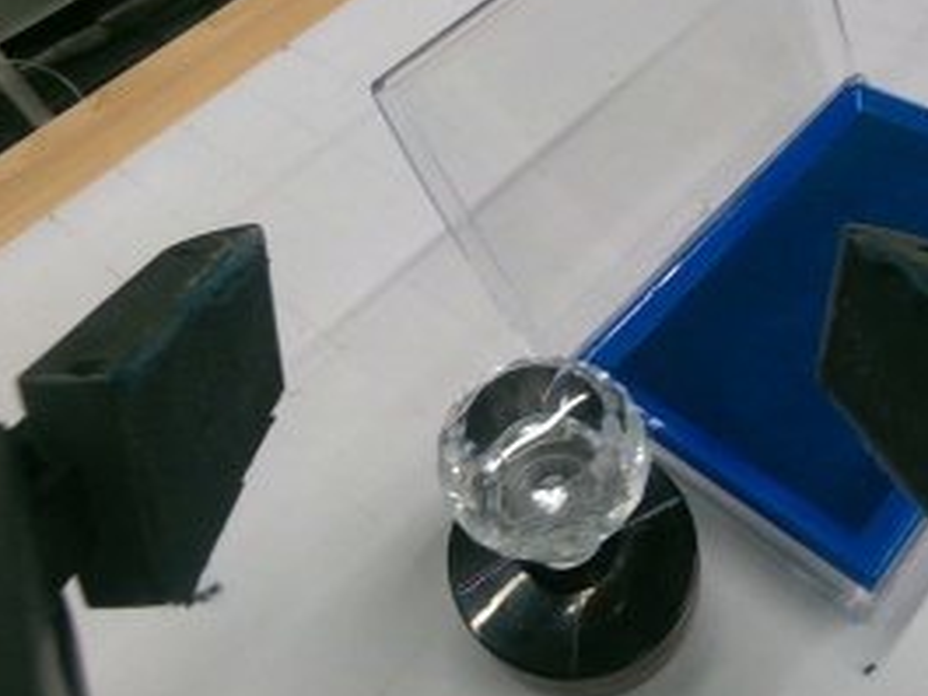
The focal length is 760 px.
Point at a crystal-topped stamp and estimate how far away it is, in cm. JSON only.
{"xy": [548, 487], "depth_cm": 12.2}
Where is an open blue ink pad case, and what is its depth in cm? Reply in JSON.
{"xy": [768, 316], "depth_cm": 19.2}
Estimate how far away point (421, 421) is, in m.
0.210
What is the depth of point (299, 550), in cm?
19.3
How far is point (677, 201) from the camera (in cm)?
23.5
